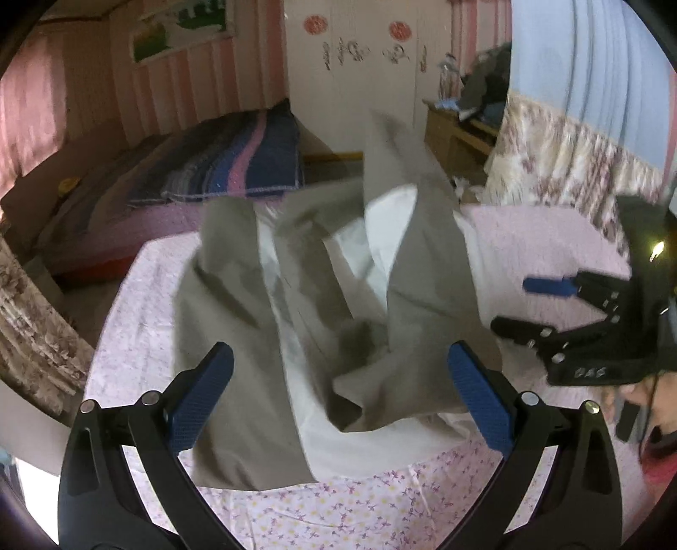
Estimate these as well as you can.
the surface at x=451, y=74 to the striped blanket seen at x=220, y=169 depth separation (centimetres) = 66.2
viewer distance to the surface at x=246, y=136 (centimetres) = 150.7
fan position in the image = no fan visible
the cluttered wooden desk depth (from camera) (centimetres) = 134.8
the surface at x=502, y=211 depth value (centimetres) = 43.2
